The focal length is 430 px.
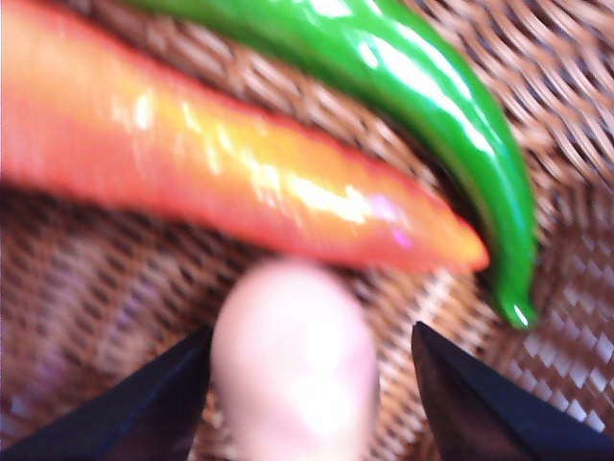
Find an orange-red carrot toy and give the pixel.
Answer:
(222, 173)

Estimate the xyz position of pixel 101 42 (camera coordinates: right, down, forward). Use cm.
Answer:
(-4.7, -4.0, 9.3)

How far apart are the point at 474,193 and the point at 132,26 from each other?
99 mm

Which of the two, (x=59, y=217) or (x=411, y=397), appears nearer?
(x=59, y=217)

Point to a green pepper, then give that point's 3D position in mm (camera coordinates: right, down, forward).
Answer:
(432, 107), at (28, -30, 107)

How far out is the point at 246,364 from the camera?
9.8 cm

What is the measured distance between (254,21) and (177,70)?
0.094 ft

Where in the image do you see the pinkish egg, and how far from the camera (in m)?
[293, 360], 0.097 m

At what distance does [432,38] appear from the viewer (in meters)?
0.10

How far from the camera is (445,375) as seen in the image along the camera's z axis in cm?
9.9

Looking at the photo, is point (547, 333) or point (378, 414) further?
point (547, 333)

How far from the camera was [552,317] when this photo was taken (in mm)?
143

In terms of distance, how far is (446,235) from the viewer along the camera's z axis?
123 millimetres

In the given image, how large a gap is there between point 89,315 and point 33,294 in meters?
0.02

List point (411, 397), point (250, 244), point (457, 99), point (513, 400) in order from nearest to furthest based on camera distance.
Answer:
1. point (513, 400)
2. point (457, 99)
3. point (250, 244)
4. point (411, 397)

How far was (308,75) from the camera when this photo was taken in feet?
0.37

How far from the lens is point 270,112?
12.0cm

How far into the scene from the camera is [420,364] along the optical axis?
0.12 meters

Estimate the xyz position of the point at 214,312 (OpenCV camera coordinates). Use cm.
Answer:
(-3.4, 2.6, 14.0)

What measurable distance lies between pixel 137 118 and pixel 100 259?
0.186 ft
